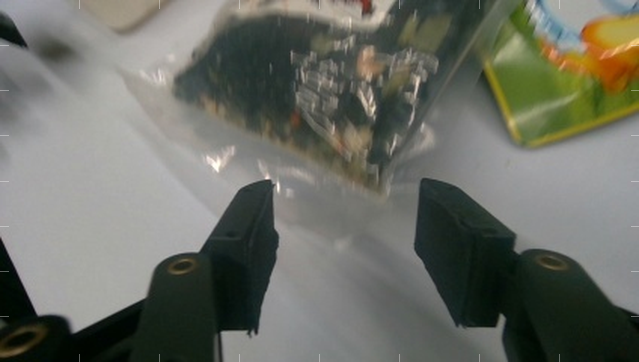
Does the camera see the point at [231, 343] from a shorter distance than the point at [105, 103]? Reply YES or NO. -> YES
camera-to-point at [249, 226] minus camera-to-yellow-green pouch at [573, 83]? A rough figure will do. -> -5 cm
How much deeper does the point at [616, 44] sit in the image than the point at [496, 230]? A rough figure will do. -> 5 cm
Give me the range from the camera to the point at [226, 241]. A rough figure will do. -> 7 cm
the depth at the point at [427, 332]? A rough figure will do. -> 11 cm
